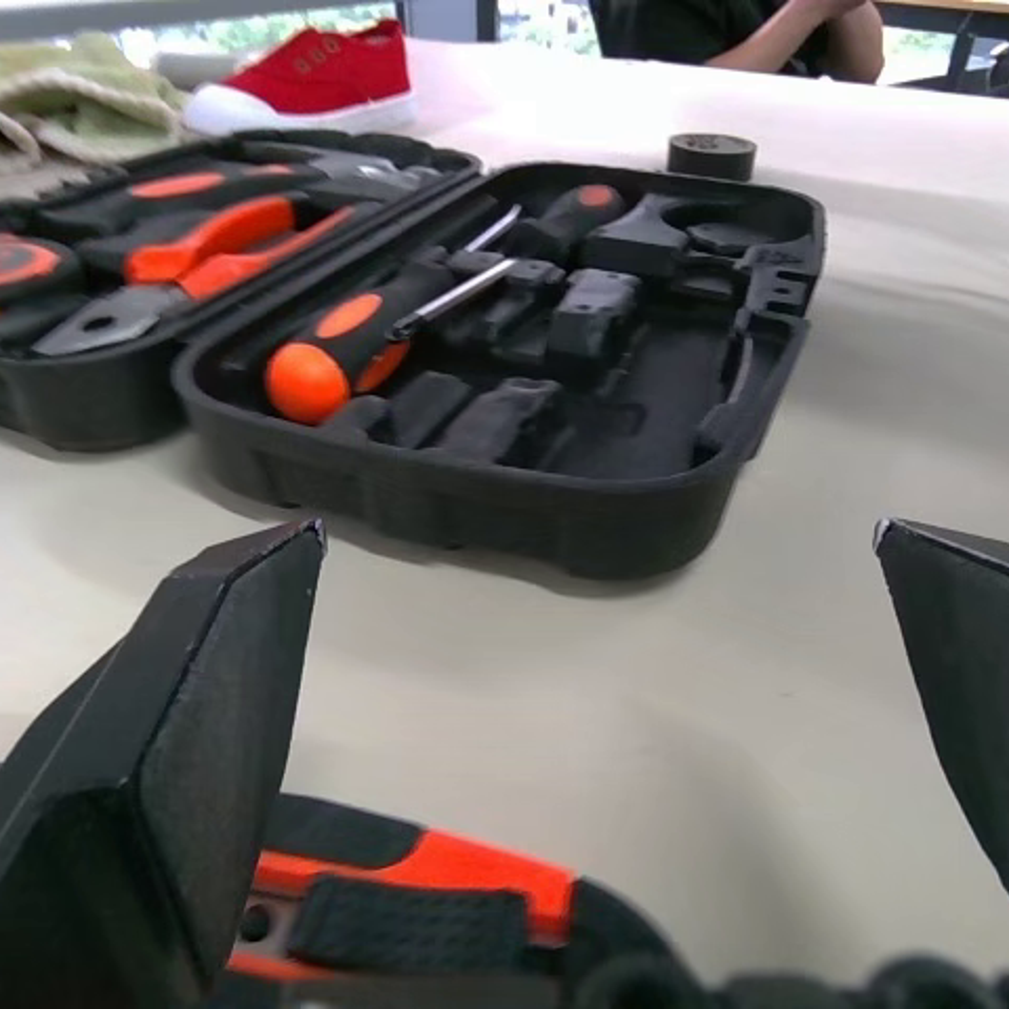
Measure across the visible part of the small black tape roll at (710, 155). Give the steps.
Real size ≈ 4.6 cm
Opposite edges: (668, 150), (754, 161)
Apparent size = √((754 - 668)² + (161 - 150)²) = 87 px
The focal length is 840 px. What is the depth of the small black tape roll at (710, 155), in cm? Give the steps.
Depth = focal length · real size / apparent size = 840 · 4.6 / 87 = 44.4 cm
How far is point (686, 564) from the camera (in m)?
0.183
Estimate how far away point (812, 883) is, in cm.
12.2
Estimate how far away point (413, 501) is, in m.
0.178
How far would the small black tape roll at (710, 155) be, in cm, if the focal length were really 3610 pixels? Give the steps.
Depth = focal length · real size / apparent size = 3610 · 4.6 / 87 = 190.9 cm
